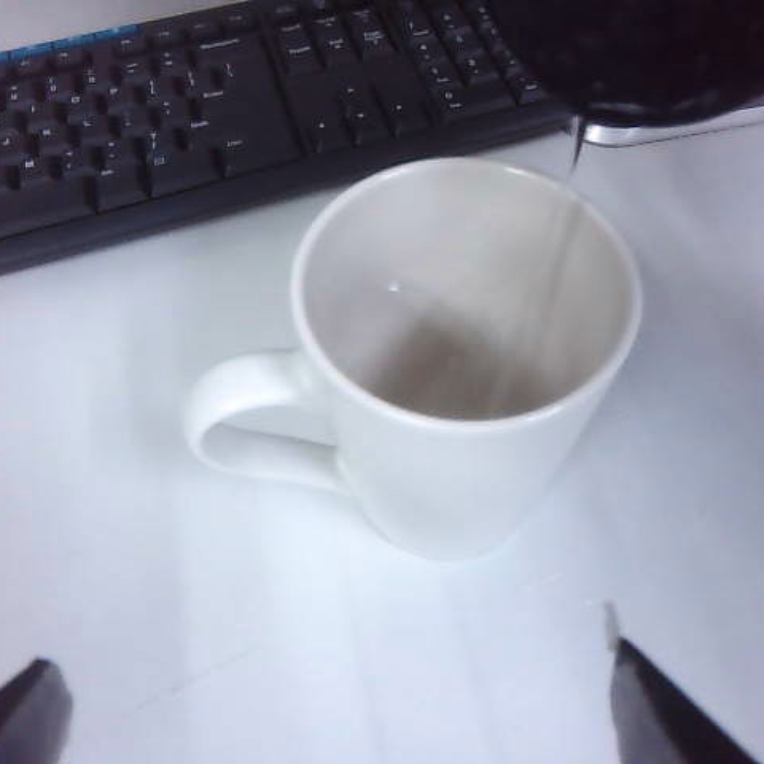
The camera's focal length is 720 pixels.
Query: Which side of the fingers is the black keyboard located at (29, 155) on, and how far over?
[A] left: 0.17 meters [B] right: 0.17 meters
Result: A
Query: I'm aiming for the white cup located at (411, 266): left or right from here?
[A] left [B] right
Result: B
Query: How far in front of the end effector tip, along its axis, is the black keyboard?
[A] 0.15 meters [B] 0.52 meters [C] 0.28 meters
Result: C
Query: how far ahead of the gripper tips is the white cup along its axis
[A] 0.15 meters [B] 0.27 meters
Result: A
